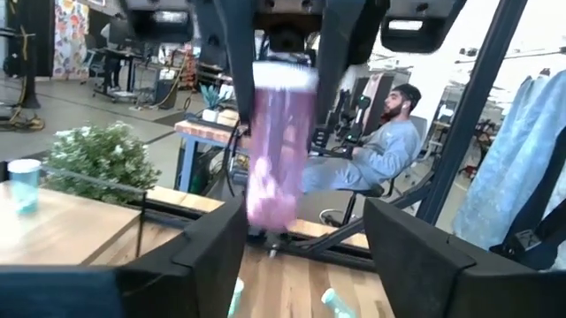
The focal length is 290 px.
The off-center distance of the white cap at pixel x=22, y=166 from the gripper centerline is 0.323m to the left.
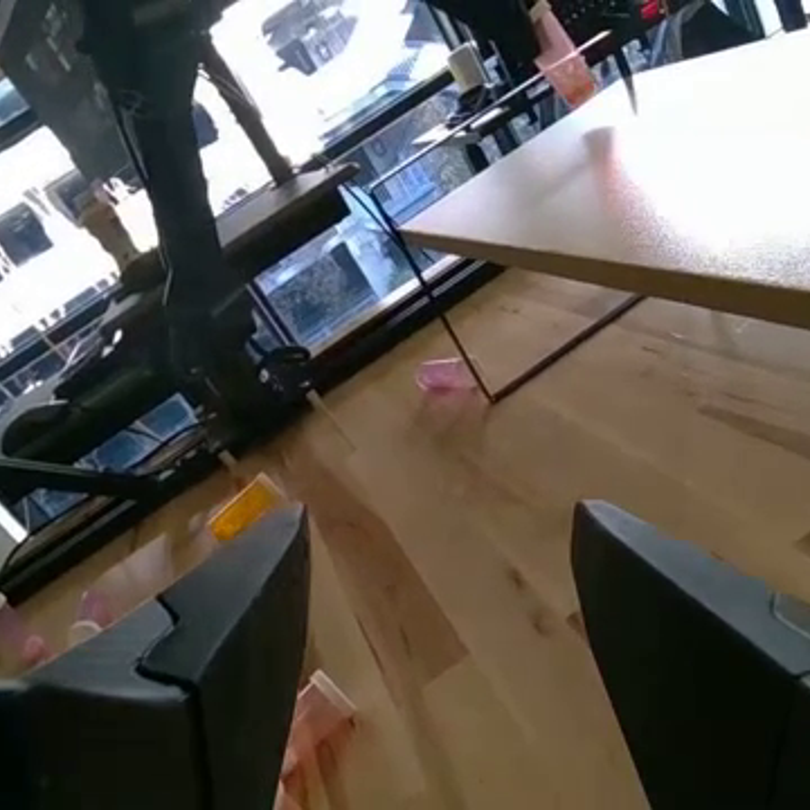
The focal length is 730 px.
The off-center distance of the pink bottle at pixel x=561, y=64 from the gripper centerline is 0.099m to the right.
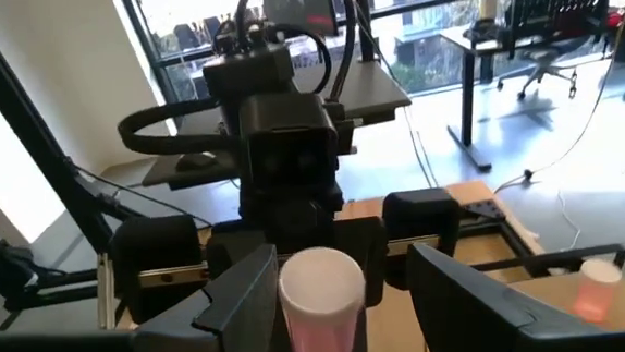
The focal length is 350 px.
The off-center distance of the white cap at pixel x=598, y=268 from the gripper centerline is 0.232m to the right.
